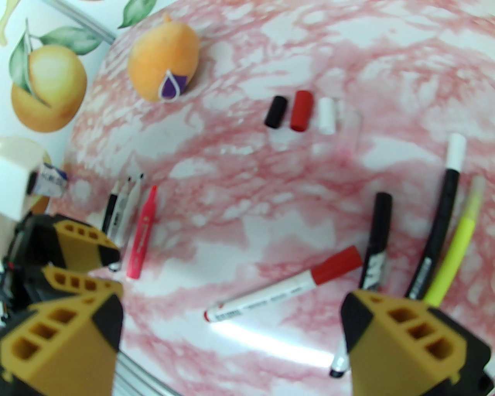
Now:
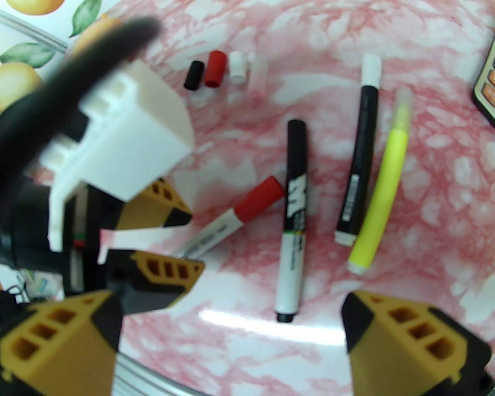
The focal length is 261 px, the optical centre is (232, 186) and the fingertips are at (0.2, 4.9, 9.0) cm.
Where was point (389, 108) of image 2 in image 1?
[463, 191]
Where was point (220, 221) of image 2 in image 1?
[294, 280]
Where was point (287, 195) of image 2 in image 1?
[366, 268]
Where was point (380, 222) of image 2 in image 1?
[438, 301]
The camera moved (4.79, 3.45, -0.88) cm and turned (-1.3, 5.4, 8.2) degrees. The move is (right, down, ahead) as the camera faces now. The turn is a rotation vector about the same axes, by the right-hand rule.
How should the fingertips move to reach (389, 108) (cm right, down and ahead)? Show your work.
Match in image 1: (463, 191)
Lens distortion: too large to triangulate
Depth ~ 15.8 cm
Right of the camera ~ 11.6 cm
Down from the camera ~ -5.8 cm
Offset = (right, down, depth) - fingertips = (11.6, -5.8, 15.8) - (0.2, 4.9, 9.0) = (11.4, -10.7, 6.8) cm
Between the fingers? no
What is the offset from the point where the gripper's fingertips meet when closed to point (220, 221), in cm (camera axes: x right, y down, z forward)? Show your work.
Match in image 1: (294, 280)
Lens distortion: too large to triangulate
Depth ~ 19.3 cm
Right of the camera = (x - centre x) * depth / focal length = (220 - 232) * 19.3 / 261 = -0.9 cm
Down from the camera = (y - centre y) * depth / focal length = (221 - 186) * 19.3 / 261 = 2.6 cm
Offset = (right, down, depth) - fingertips = (-0.9, 2.6, 19.3) - (0.2, 4.9, 9.0) = (-1.1, -2.3, 10.3) cm
Between the fingers? no
